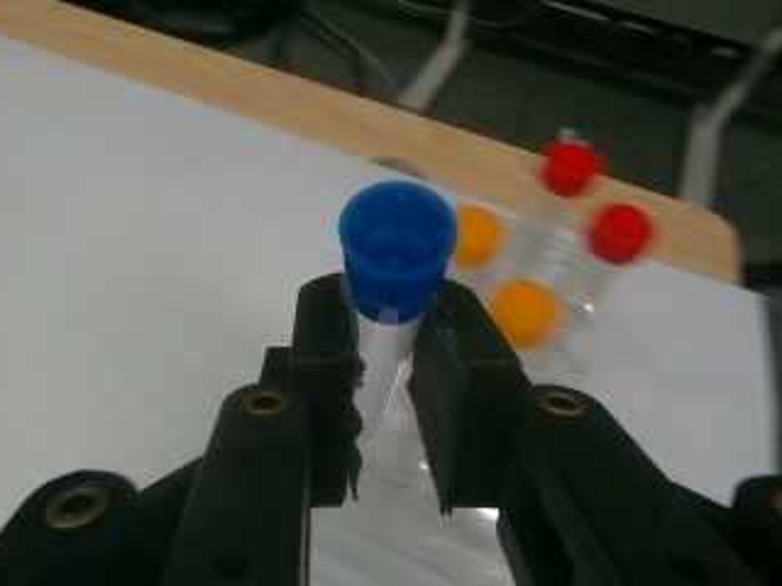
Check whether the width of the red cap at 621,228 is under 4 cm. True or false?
true
